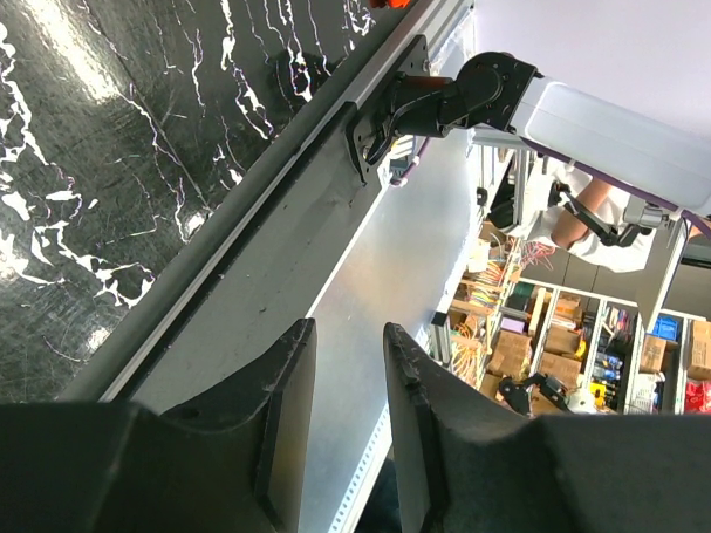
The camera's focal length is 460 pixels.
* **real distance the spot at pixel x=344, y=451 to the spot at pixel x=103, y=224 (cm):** 49.1
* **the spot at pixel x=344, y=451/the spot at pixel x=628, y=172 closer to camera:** spot at pixel x=628, y=172
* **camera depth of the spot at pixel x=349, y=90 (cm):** 45.1
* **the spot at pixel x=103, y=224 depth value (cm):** 24.7
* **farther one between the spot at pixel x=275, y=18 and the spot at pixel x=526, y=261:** spot at pixel x=526, y=261
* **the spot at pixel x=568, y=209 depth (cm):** 129.1
